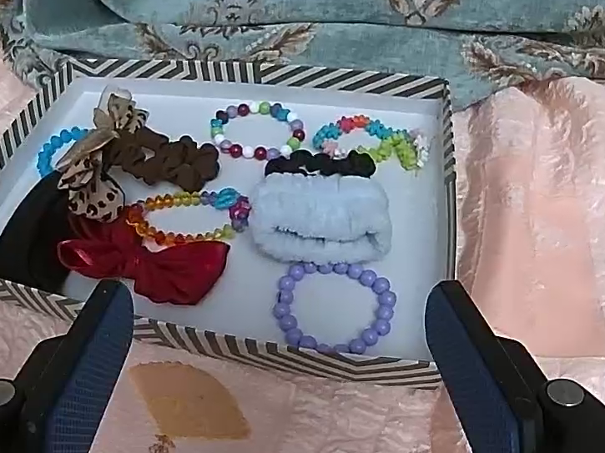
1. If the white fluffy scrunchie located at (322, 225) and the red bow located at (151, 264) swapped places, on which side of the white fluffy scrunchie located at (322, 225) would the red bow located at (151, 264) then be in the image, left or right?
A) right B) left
A
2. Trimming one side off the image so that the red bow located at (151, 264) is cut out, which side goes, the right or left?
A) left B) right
A
